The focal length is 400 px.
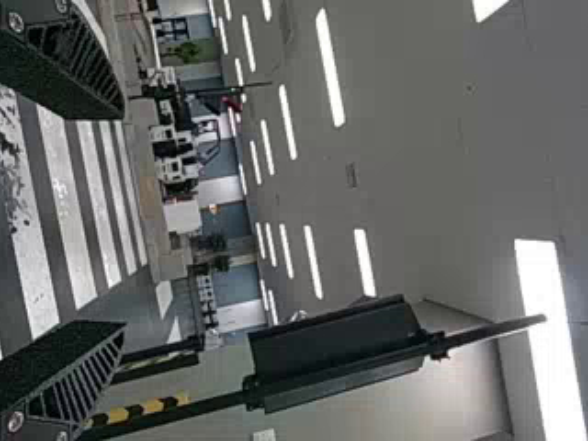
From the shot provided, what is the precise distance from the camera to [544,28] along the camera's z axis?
1.812 m

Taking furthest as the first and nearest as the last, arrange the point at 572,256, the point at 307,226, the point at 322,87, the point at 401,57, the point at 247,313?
the point at 247,313, the point at 307,226, the point at 322,87, the point at 401,57, the point at 572,256

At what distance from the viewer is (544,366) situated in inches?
86.14

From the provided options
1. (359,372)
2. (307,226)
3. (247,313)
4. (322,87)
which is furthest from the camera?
(247,313)

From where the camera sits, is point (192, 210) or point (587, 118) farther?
point (192, 210)

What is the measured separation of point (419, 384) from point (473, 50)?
1964 millimetres

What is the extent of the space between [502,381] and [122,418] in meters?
2.259

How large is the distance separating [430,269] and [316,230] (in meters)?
3.206

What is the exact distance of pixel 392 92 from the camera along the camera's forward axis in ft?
10.630

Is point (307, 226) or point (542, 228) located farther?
point (307, 226)

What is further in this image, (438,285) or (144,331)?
(144,331)

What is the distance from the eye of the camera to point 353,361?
5.395ft

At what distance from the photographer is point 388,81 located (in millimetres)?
3254

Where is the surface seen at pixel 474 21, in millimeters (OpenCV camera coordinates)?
(978, -1084, 2206)

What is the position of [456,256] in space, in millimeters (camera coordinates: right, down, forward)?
(1109, 246, 2801)

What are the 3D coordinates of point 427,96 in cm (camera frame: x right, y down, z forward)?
(90.9, -85.3, 278.6)

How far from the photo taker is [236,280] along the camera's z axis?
44.928ft

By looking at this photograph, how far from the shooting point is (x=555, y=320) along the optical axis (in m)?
2.059

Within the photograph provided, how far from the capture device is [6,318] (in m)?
1.953

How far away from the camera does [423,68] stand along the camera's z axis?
2755 millimetres

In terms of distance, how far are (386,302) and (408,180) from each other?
67.02 inches

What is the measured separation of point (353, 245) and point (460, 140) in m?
2.400

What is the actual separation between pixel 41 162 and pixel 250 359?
2028 millimetres
